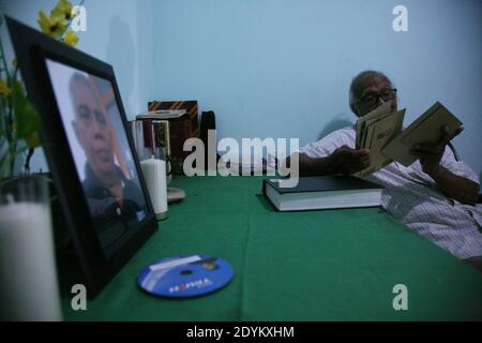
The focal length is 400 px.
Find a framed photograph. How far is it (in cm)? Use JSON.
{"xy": [86, 151], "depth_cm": 50.1}
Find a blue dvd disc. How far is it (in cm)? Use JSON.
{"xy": [185, 276], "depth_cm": 50.4}
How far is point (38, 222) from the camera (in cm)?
39.2
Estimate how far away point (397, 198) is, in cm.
98.1
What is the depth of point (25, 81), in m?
0.423
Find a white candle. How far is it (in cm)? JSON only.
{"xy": [156, 184], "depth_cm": 69.9}
